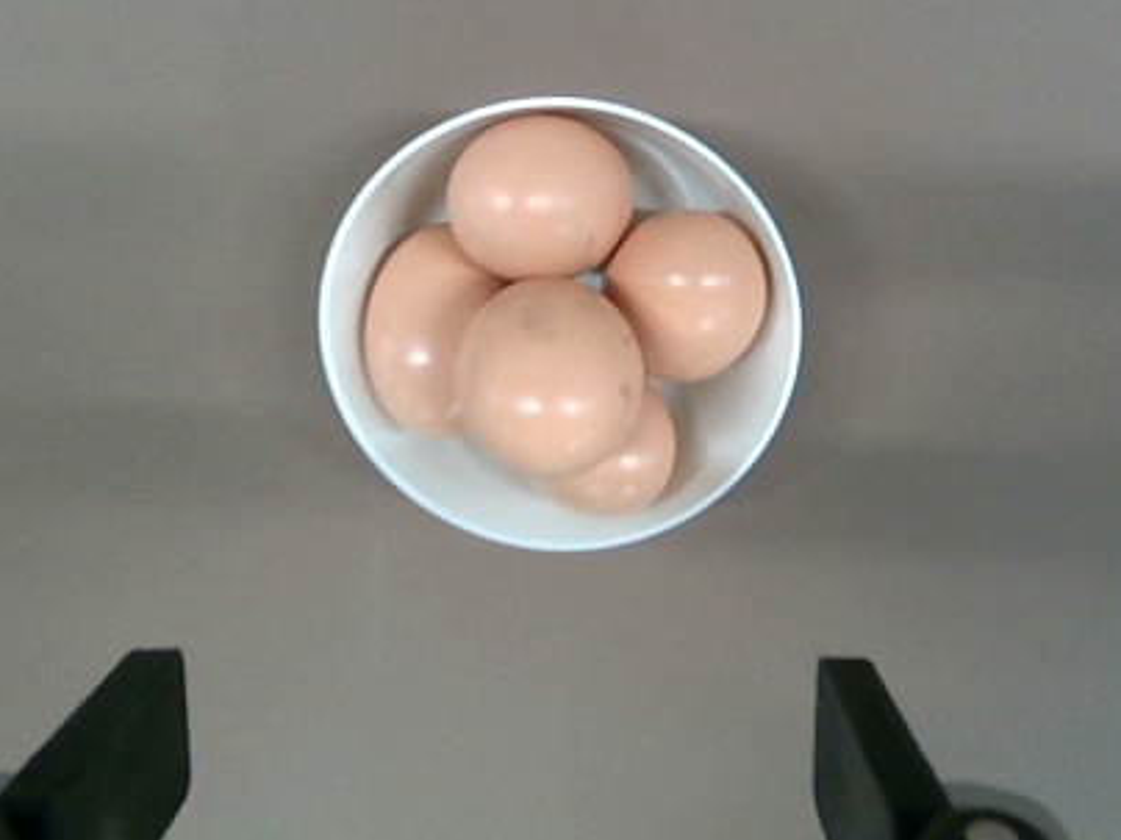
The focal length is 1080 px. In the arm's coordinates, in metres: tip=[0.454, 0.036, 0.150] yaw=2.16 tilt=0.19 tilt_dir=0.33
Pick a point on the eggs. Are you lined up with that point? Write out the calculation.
Eggs: at (548, 375)
Where the gripper would land: (544, 464)
Error right in the picture ≈ 0.002 m
Error up in the picture ≈ 0.021 m
Picture right, in the arm's axes = (cos(yaw), sin(yaw)) = (cos(2.16), sin(2.16)) = (-0.556, 0.831)
Picture up, in the arm's axes = (-sin(yaw), cos(yaw)) = (-0.831, -0.556)
Move = error right × picture right + error up × picture up = 0.002 × (-0.556, 0.831) + 0.021 × (-0.831, -0.556) = (-0.019, -0.010) m
Goal = tip + move = (0.454, 0.036) + (-0.019, -0.010) = (0.435, 0.026) m
Length of the move = √((-0.019)² + (-0.010)²) = 0.021 m
Lined up (within 0.02 m)? 0.021 ≥ 0.02, so no
